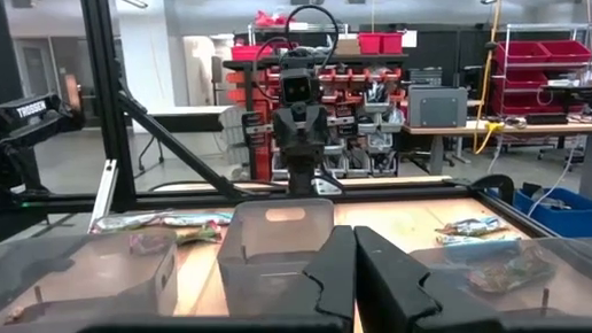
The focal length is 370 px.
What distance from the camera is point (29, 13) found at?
4.565 m

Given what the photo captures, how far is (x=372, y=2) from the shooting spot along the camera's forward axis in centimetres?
458.2

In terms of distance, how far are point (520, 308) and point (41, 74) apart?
5.510 m

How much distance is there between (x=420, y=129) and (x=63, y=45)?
440.3 cm

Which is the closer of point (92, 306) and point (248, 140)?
point (92, 306)

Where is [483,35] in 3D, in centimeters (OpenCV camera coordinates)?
(214.4, -149.9, 414.5)

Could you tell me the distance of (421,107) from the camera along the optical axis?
2281mm

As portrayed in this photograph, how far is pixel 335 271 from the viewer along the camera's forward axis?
7.4 centimetres

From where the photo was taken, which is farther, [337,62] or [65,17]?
[65,17]

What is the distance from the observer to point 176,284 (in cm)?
45.6

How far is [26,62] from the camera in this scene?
462.2 centimetres

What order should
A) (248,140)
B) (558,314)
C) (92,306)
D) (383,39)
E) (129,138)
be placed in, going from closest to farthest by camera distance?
(558,314) → (92,306) → (248,140) → (129,138) → (383,39)

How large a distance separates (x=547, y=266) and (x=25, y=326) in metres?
0.500

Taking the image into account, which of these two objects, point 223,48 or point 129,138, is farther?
point 223,48

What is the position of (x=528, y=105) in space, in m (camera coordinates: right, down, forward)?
(2.161, -0.571, 3.333)

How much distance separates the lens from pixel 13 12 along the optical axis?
14.977 feet

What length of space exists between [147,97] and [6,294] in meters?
4.828

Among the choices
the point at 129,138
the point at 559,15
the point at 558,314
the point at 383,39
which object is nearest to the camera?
the point at 558,314

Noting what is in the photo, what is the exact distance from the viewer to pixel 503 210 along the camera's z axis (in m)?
0.648

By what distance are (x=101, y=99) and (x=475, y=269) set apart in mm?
684

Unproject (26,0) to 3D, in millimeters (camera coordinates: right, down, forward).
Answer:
(-3128, -1931, 4545)

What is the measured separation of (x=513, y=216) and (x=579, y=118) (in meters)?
2.653

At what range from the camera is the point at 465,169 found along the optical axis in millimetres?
3378
